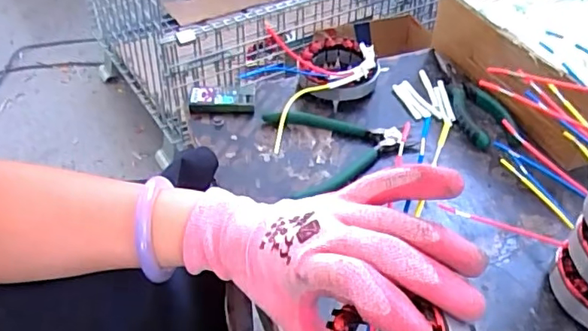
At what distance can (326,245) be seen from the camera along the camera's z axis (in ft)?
0.92

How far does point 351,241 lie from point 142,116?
1.27m

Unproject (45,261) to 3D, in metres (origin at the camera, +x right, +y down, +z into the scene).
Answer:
(-0.160, 0.062, 0.354)

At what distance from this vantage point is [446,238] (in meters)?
0.26

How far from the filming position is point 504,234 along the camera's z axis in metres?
0.46

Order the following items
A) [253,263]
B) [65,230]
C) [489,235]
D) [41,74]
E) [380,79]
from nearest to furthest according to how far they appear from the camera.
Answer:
[253,263]
[65,230]
[489,235]
[380,79]
[41,74]

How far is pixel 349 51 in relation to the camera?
2.000 ft

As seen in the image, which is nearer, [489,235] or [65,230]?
[65,230]

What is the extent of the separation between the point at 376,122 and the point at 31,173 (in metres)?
0.33

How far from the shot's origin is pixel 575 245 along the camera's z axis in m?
0.39

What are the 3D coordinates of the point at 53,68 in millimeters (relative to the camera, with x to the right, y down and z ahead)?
(-699, -283, 1597)

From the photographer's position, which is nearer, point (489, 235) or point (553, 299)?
point (553, 299)

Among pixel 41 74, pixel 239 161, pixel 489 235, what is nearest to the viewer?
pixel 489 235

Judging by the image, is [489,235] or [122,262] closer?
[122,262]

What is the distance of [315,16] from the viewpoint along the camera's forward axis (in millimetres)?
1183

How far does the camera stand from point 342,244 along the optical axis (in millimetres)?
276

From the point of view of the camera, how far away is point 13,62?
1.61 m

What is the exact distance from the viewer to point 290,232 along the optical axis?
30.1 cm

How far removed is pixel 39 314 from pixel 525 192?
0.41m

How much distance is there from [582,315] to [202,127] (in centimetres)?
36.9

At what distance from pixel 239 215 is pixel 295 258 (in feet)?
0.20

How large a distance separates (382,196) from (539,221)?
0.25 m

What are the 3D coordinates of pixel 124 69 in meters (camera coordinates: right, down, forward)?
(-0.436, -0.246, 1.414)
